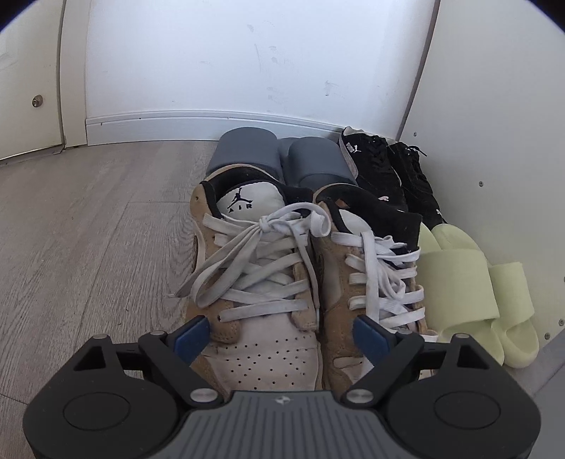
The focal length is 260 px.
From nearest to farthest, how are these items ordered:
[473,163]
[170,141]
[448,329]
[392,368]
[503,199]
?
[392,368]
[448,329]
[503,199]
[473,163]
[170,141]

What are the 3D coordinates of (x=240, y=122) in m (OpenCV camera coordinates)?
(-0.083, -0.280, 0.493)

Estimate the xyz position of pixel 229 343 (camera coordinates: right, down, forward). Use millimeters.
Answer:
(-28, 47, 139)

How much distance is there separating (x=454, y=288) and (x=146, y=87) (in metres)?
0.607

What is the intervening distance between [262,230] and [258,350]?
0.071 metres

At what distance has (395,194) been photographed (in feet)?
1.254

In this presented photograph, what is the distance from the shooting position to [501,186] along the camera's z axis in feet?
0.991

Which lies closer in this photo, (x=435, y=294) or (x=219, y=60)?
(x=435, y=294)

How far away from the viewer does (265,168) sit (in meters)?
0.323

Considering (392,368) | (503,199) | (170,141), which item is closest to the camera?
(392,368)

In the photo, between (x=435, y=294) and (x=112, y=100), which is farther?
(x=112, y=100)

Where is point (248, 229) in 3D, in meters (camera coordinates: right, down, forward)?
(-0.020, -0.017, 0.160)

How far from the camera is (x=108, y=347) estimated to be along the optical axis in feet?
0.232

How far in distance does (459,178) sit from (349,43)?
1.152 ft

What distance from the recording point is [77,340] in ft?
0.534

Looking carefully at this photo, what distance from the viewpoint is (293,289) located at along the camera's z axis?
0.158 meters

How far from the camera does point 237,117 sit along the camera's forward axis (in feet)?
1.596

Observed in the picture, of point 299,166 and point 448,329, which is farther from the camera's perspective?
point 299,166

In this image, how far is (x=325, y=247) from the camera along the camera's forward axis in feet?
0.555

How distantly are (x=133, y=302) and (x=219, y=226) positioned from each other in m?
0.115

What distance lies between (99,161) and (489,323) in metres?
0.622

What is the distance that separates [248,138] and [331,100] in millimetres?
253

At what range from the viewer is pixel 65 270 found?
205 millimetres
